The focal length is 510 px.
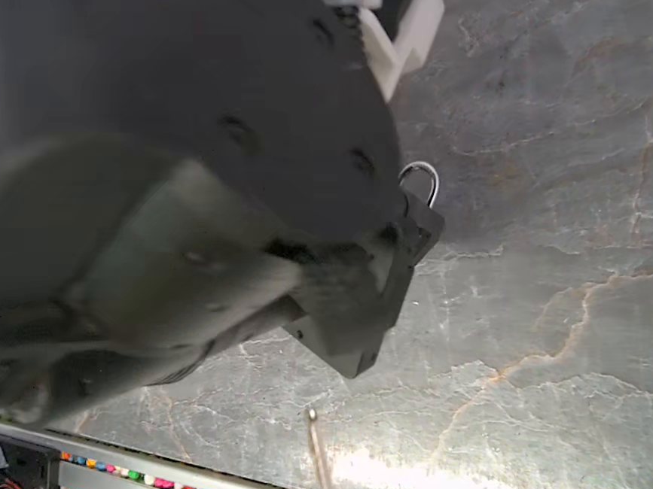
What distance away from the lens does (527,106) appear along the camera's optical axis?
285 mm

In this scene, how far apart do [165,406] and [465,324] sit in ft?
0.83

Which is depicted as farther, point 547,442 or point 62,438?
point 62,438

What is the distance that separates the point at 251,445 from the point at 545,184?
254mm

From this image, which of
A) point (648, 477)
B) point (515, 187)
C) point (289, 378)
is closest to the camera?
point (648, 477)

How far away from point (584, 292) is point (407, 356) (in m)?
0.10

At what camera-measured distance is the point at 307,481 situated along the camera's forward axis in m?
0.33

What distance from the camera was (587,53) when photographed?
0.27 m

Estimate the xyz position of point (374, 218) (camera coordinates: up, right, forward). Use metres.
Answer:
(0.004, 0.009, 0.097)

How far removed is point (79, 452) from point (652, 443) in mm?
452

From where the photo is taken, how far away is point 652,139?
0.25 metres

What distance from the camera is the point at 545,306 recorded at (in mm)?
268

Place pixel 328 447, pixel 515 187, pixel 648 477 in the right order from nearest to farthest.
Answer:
pixel 648 477, pixel 515 187, pixel 328 447

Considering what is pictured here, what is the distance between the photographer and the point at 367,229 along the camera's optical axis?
9.4cm

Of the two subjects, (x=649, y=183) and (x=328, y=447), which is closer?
(x=649, y=183)

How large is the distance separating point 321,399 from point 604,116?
229 mm

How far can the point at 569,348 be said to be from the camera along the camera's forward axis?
0.853 feet

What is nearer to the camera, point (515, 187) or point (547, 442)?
point (547, 442)

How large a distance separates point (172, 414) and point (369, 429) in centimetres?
17.4

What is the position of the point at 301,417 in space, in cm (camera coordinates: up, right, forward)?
(-11.1, -1.6, 34.0)

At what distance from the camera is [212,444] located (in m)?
0.38

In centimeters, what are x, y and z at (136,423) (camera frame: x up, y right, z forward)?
(-14.1, -15.8, 42.3)

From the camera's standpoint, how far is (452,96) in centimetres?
30.9
